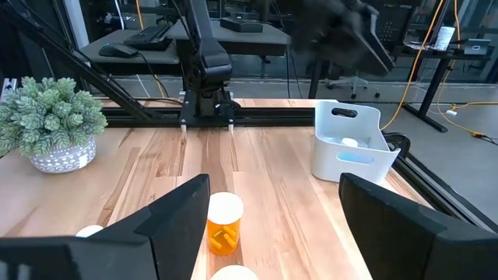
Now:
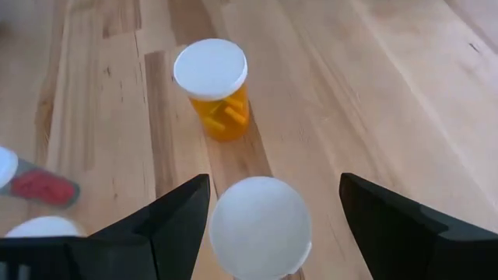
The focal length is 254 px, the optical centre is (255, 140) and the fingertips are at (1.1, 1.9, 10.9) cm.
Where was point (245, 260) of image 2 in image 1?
out of view
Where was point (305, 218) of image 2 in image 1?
out of view
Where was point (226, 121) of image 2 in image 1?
[223, 242]
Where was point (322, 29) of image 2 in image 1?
[293, 197]
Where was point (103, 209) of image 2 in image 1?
out of view
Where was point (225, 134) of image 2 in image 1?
[220, 251]
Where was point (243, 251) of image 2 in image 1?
out of view
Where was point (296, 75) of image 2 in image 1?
[272, 222]
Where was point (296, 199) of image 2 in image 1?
out of view
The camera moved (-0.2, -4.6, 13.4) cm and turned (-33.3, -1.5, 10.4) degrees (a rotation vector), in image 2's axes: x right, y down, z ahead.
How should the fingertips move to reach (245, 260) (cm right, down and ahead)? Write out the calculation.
Same point in image 1: out of view, so can't triangulate
Estimated depth ≈ 10.4 cm
Right of the camera = (x − centre x) × depth / focal length = (245 − 255) × 10.4 / 254 = -0.4 cm
Down from the camera = (y − centre y) × depth / focal length = (260 − 140) × 10.4 / 254 = 4.9 cm
From the fingertips = (right, down, depth) − fingertips = (-0.4, 4.9, 10.4) − (1.1, 1.9, 10.9) = (-1.5, 3.0, -0.5) cm
Between the fingers? no
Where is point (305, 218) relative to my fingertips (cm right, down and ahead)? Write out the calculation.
Same point in image 1: out of view, so can't triangulate
Estimated depth ≈ 10.9 cm
Right of the camera = (x − centre x) × depth / focal length = (305 − 255) × 10.9 / 254 = 2.1 cm
Down from the camera = (y − centre y) × depth / focal length = (218 − 140) × 10.9 / 254 = 3.3 cm
From the fingertips = (right, down, depth) − fingertips = (2.1, 3.3, 10.9) − (1.1, 1.9, 10.9) = (1.0, 1.4, 0.0) cm
Between the fingers? maybe
